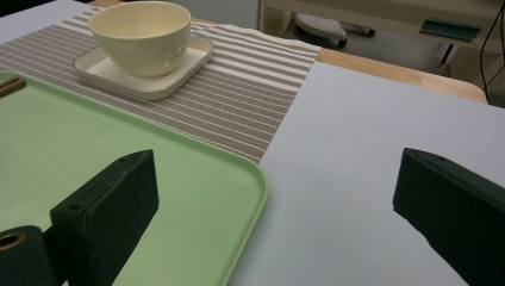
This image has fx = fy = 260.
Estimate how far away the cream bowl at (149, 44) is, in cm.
28.8
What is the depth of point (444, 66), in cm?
163.3
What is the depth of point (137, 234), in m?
0.076
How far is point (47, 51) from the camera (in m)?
0.382
